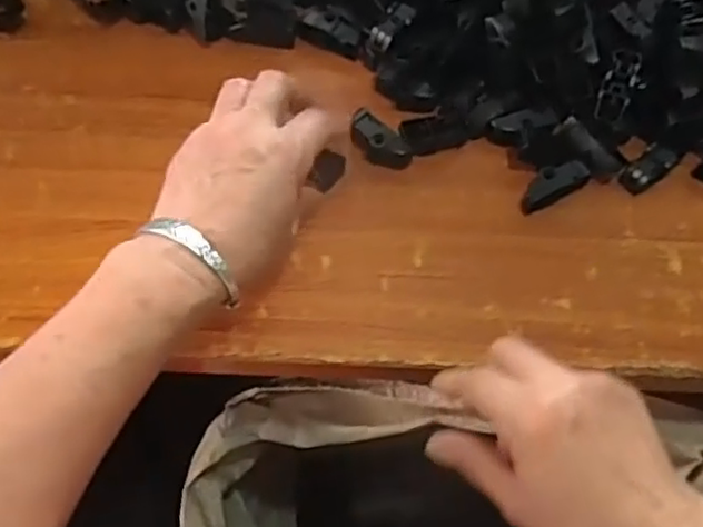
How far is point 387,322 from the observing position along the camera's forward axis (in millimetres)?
437

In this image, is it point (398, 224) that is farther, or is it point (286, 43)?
point (286, 43)

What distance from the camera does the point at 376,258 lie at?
0.453 m

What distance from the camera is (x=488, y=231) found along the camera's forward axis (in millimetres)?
463

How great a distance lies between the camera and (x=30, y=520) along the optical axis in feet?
0.962

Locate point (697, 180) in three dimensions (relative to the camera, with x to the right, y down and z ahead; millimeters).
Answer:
(227, -54, 492)

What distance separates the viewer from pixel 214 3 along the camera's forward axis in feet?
1.621

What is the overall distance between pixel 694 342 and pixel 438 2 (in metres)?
0.266

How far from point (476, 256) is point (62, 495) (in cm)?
26.7

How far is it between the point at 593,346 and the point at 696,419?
135 mm

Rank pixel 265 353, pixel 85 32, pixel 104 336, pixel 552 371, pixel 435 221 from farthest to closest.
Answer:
pixel 85 32 → pixel 435 221 → pixel 265 353 → pixel 552 371 → pixel 104 336

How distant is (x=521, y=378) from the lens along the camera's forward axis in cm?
35.8

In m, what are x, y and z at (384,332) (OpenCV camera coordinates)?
(0.019, 0.041, 0.435)

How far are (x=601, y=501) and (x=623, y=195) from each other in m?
0.226

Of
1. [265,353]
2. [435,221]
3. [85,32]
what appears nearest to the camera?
[265,353]

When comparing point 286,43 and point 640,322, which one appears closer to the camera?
point 640,322

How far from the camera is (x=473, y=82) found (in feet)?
1.614

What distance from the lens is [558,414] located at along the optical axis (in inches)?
13.26

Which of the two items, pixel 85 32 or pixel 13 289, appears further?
pixel 85 32

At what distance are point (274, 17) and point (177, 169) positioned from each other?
0.568 feet

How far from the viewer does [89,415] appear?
1.037 feet

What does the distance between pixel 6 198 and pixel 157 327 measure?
7.33 inches

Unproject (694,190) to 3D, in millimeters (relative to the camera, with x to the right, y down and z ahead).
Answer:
(224, -48, 490)
